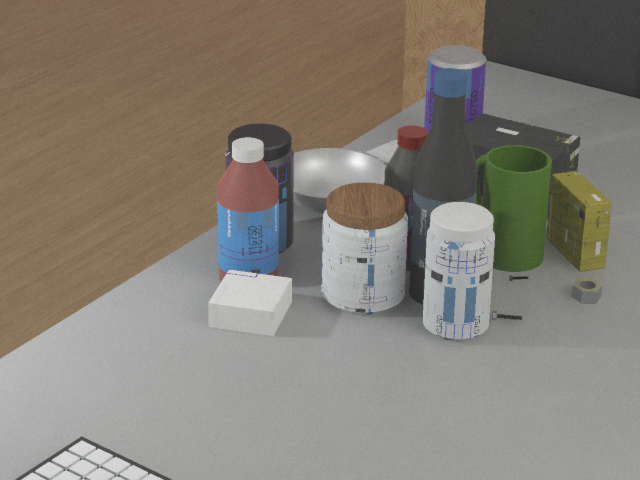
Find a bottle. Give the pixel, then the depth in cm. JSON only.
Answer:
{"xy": [248, 213], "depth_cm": 159.9}

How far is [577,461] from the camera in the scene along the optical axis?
1.392m

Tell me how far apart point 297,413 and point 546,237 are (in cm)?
41.9

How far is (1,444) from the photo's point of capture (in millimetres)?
1403

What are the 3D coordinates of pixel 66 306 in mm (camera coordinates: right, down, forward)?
(-472, 124, 3106)

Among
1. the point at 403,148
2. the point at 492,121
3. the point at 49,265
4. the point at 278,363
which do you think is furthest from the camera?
the point at 49,265

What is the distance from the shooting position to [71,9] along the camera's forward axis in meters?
4.516

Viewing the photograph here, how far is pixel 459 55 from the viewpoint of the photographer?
187.0 cm

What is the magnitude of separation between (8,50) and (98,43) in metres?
0.229

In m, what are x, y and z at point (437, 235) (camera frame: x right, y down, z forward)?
(0.107, -0.004, 1.517)

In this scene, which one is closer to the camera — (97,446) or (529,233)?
(97,446)

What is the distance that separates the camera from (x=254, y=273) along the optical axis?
161.2cm

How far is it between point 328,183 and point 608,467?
57.2 cm

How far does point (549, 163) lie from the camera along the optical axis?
1.649 metres

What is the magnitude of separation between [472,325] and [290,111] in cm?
241.6

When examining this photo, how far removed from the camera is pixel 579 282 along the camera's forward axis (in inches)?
64.35

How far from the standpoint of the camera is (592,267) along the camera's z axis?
1683 mm

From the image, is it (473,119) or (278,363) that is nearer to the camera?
(278,363)
